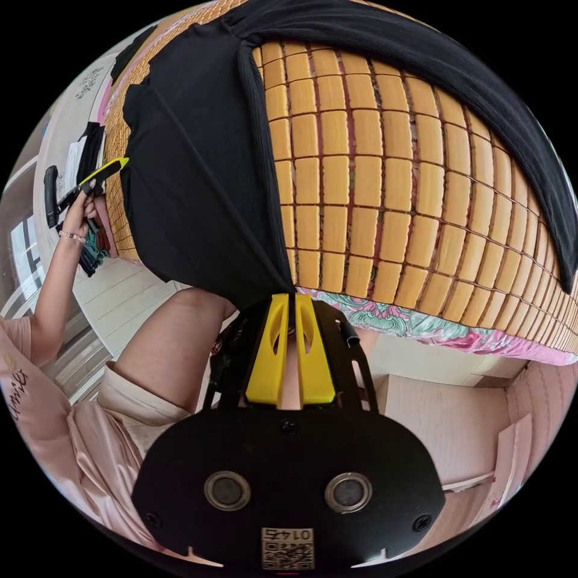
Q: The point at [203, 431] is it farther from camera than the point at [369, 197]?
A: No
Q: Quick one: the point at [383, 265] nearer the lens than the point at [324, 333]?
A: No
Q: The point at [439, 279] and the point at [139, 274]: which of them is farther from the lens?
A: point at [139, 274]
